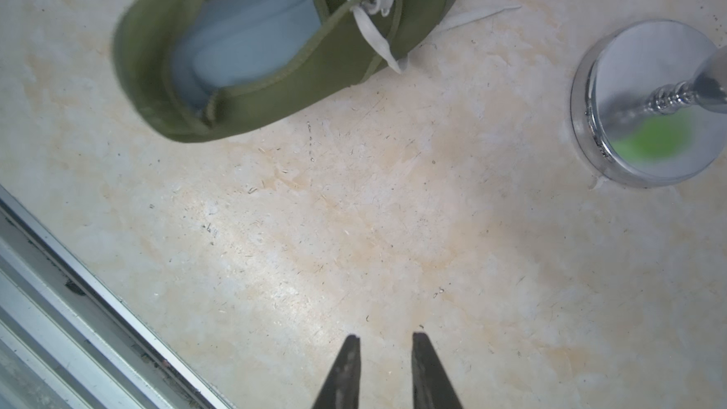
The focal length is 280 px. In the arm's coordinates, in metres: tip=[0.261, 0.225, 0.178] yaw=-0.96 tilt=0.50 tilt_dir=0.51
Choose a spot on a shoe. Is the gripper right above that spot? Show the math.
Shoe: pixel (365, 61)
Going straight down, the gripper lands at: (380, 244)
Gap right in the picture ≈ -0.014 m
Gap up in the picture ≈ 0.134 m
Picture right, in the arm's axes = (cos(yaw), sin(yaw)) = (cos(-0.96), sin(-0.96)) = (0.574, -0.819)
Picture up, in the arm's axes = (-sin(yaw), cos(yaw)) = (0.819, 0.574)
Move = gap right × picture right + gap up × picture up = -0.014 × (0.574, -0.819) + 0.134 × (0.819, 0.574) = (0.102, 0.088) m
Goal = tip + move = (0.261, 0.225) + (0.102, 0.088) = (0.363, 0.313) m
Length of the move = √(0.102² + 0.088²) = 0.135 m
Lined up (within 0.02 m)? 0.135 ≥ 0.02, so no
